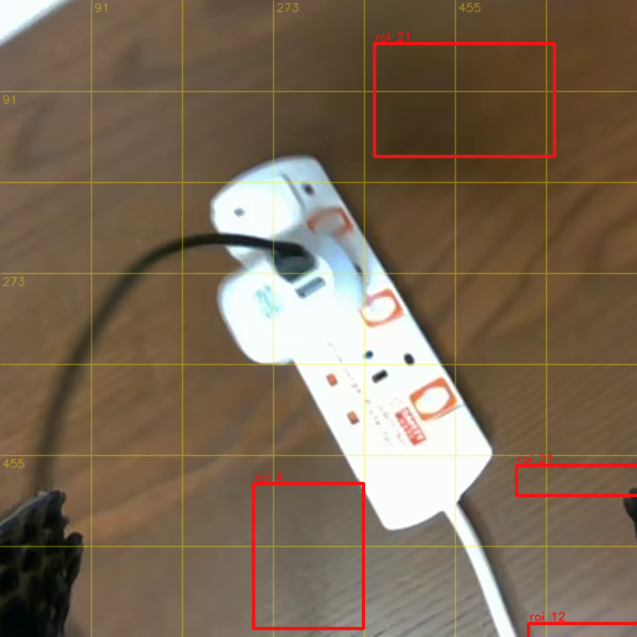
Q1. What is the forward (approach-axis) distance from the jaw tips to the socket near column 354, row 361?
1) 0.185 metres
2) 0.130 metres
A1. 1)

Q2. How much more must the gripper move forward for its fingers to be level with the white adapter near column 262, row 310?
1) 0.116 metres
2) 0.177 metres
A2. 2)

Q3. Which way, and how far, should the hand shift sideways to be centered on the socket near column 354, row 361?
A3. 0.011 metres to the right

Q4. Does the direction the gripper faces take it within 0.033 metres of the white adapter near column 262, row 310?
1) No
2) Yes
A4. 1)

